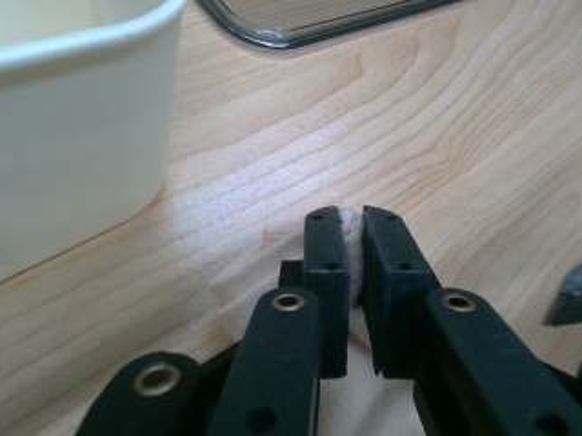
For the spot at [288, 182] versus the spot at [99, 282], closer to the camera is the spot at [99, 282].
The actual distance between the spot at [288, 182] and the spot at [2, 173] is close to 0.097 m.
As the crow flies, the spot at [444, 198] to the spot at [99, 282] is 0.143 m.
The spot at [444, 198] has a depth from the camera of 0.177 m.
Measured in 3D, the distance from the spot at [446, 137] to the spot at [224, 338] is 0.147 m.
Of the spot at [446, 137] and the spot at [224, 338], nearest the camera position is the spot at [224, 338].
